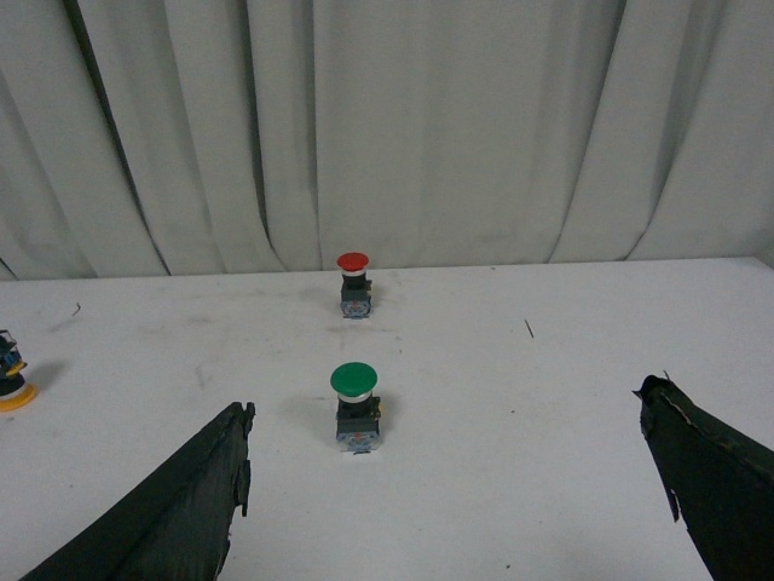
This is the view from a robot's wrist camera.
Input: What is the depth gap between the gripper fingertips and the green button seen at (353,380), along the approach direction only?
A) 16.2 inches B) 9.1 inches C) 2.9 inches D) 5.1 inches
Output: B
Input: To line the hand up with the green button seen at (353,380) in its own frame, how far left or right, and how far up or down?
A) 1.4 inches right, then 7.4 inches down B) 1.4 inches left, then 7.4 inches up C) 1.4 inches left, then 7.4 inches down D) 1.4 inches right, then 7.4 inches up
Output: C
